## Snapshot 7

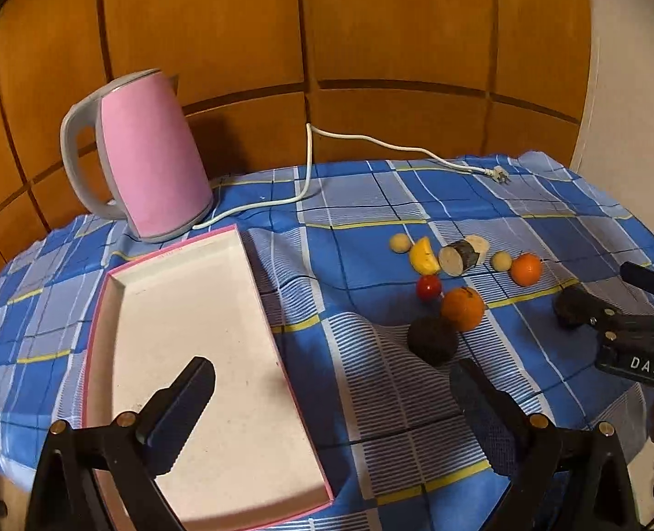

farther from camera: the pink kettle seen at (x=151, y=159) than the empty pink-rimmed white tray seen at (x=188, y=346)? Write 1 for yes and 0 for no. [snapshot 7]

1

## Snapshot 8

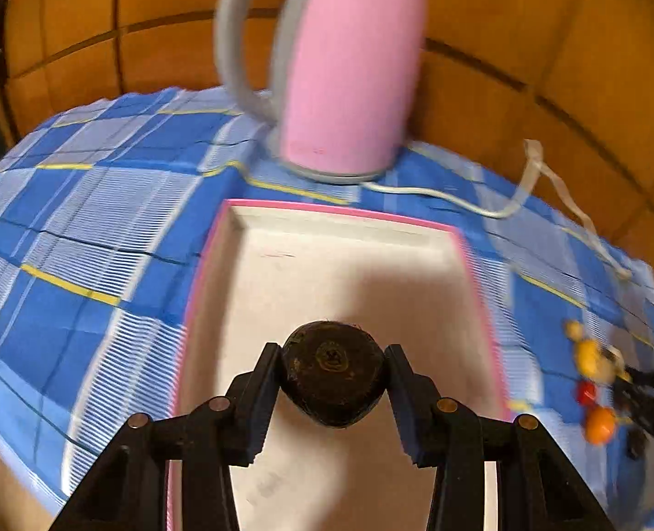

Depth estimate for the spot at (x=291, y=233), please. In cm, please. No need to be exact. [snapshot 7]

34 cm

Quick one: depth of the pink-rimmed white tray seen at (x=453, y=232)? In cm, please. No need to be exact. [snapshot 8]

21 cm

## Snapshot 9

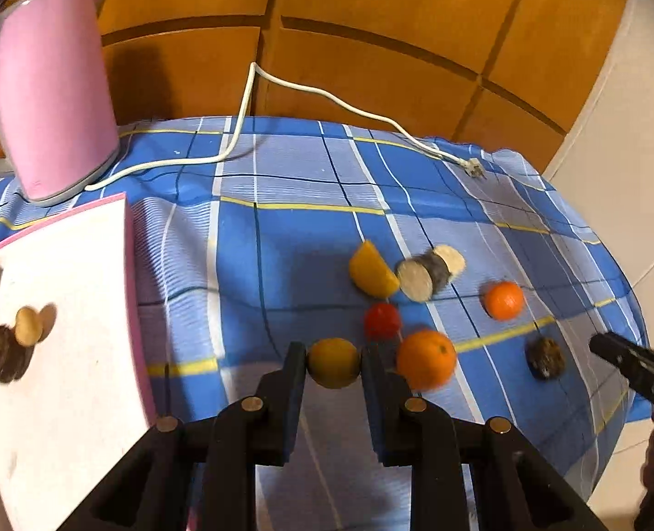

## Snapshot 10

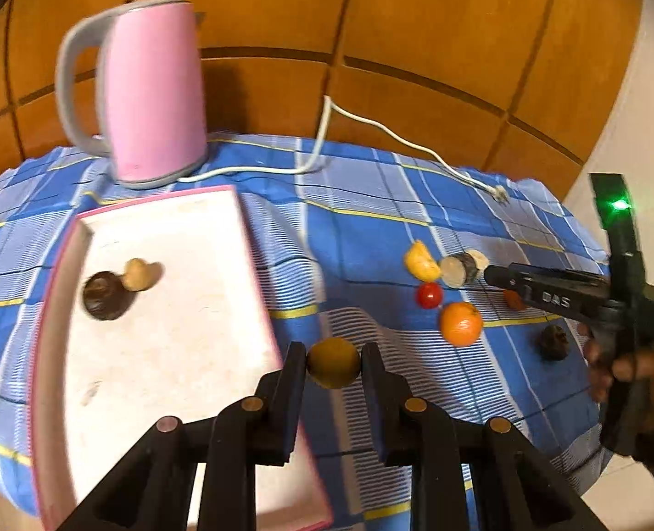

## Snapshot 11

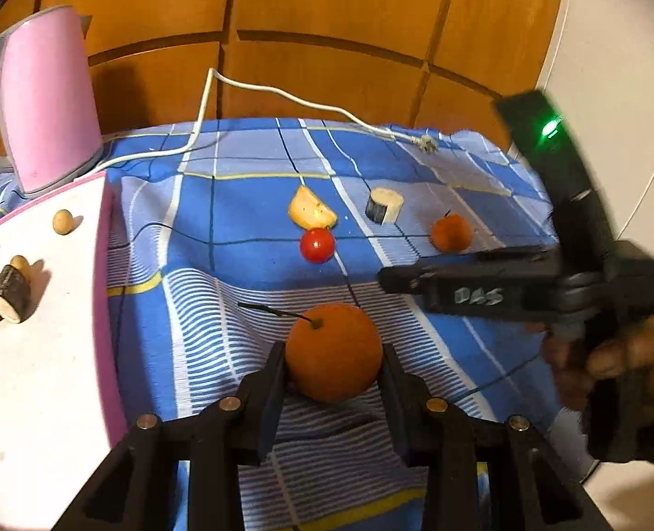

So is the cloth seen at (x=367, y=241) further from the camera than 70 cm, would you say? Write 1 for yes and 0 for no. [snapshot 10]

0

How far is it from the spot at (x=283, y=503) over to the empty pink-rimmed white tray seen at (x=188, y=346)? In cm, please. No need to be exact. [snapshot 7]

16 cm

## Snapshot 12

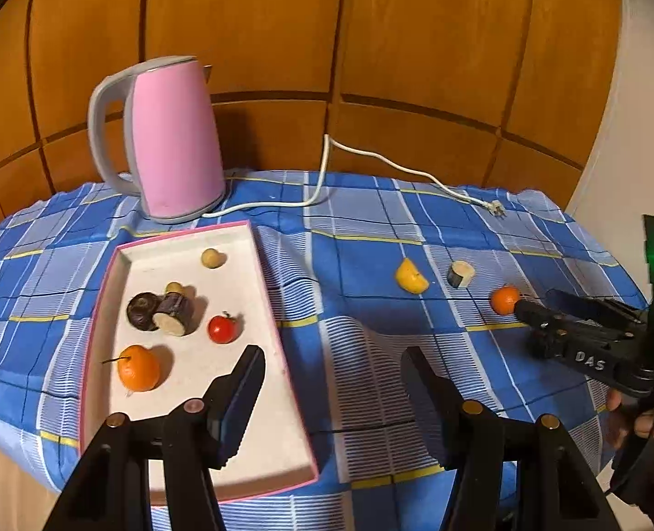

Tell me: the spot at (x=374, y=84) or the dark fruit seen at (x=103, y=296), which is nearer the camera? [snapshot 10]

The dark fruit seen at (x=103, y=296)

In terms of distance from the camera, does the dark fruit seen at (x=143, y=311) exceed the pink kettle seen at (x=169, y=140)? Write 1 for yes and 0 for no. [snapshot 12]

0

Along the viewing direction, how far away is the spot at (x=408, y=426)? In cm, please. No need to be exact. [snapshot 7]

17 cm

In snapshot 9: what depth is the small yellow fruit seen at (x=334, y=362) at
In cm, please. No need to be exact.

11 cm

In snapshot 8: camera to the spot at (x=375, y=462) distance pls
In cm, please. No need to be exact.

13 cm

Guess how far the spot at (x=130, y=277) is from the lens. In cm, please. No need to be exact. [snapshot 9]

15 cm

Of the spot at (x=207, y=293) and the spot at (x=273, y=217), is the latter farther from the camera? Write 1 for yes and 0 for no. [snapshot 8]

1

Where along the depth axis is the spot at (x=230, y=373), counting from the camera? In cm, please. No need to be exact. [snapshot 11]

12 cm

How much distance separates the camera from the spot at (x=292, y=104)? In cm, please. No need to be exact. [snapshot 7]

45 cm

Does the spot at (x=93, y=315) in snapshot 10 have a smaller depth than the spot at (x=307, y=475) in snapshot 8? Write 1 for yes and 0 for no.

0

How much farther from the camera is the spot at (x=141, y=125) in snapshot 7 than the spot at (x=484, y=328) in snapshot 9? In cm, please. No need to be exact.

4 cm

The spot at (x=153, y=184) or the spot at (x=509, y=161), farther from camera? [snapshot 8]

The spot at (x=509, y=161)

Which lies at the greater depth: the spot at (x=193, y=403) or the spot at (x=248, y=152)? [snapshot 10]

The spot at (x=248, y=152)

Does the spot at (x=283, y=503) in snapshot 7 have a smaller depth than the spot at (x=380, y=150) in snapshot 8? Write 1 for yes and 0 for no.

1

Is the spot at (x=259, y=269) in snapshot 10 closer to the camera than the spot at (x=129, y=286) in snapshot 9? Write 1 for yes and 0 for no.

0

